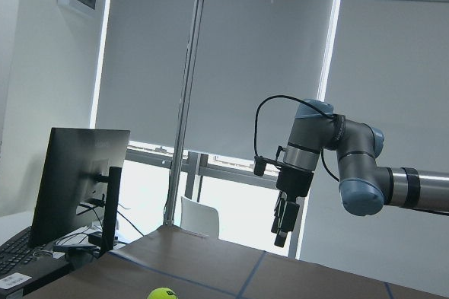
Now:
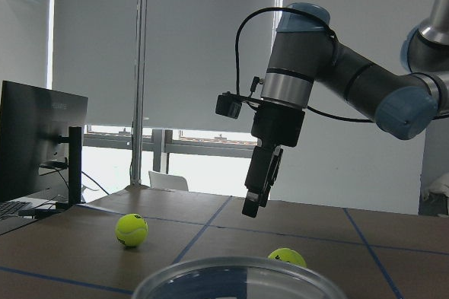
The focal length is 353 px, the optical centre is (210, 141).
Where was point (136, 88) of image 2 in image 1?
[179, 127]
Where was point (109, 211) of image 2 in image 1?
[140, 264]
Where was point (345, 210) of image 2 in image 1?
[387, 286]
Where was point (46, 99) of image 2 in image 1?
[90, 139]
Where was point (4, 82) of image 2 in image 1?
[53, 129]
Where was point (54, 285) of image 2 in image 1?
out of view
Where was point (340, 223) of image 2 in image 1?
out of view
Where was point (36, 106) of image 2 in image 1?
[80, 149]
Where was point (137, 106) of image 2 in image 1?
[178, 146]
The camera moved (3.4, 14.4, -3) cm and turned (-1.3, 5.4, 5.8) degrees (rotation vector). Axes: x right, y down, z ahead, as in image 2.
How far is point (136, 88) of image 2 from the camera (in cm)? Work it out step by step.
Match in image 1: (179, 127)
Lens distortion: small
With the camera's turn undone = (179, 127) rotated by (1.3, -5.4, -5.8) degrees = (143, 124)
Parallax in y = 124 − 88 = 36 px
Pixels from centre = 124 − 141 = -17 px
Depth = (focal length × move down − pixels from centre × move ahead) ÷ parallax = (353 × 14.4 − (-17) × (-3)) ÷ 36 = (5083.2 − 51) ÷ 36 = 5032.2 ÷ 36 = 139.8 cm
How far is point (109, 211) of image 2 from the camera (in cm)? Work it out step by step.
Match in image 1: (140, 264)
Lens distortion: small
With the camera's turn undone = (140, 264) rotated by (1.3, -5.4, -5.8) degrees = (118, 266)
Parallax in y = 266 − 211 = 55 px
Pixels from centre = 266 − 141 = 125 px
Depth = (focal length × move down − pixels from centre × move ahead) ÷ parallax = (353 × 14.4 − 125 × (-3)) ÷ 55 = (5083.2 − (-375)) ÷ 55 = 5458.2 ÷ 55 = 99.2 cm
